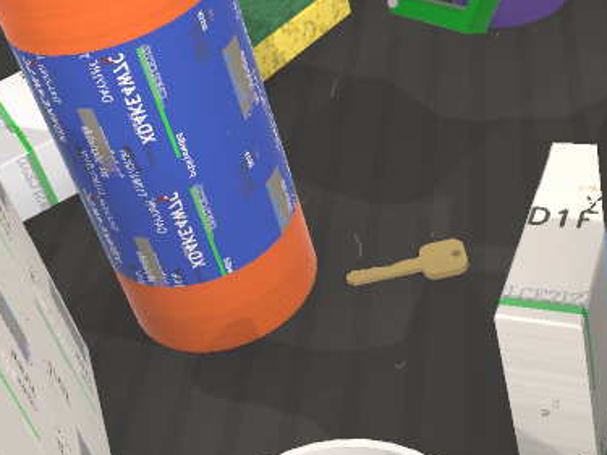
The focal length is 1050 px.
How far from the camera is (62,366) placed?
1.281 ft

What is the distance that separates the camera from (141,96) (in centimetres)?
37.2

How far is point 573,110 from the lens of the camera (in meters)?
0.525

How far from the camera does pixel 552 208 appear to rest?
363mm

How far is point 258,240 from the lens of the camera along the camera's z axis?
1.415 feet

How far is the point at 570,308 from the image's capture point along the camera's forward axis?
328 mm

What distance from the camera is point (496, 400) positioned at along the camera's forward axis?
0.405 meters

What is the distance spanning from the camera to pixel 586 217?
0.356 metres

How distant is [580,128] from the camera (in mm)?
513
